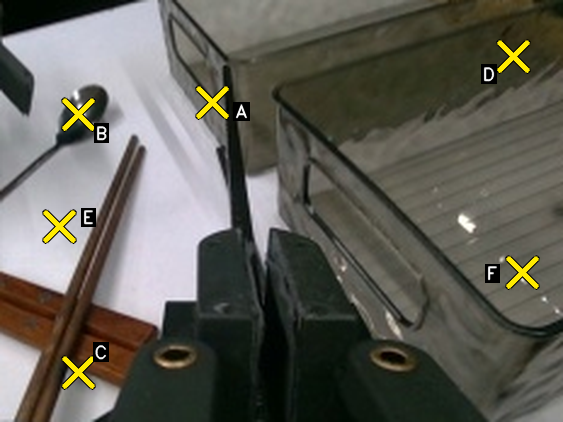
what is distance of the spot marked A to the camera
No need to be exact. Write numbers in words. Thirty-three centimetres
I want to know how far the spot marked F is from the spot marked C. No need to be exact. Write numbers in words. Twenty-one centimetres
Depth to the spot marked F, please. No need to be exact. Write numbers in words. Twenty-seven centimetres
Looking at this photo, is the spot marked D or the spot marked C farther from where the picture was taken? The spot marked D
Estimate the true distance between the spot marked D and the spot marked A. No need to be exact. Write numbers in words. Seventeen centimetres
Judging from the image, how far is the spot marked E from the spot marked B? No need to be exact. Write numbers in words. Nine centimetres
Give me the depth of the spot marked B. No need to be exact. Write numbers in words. Thirty-five centimetres
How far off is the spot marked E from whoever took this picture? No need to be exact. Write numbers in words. Twenty-nine centimetres
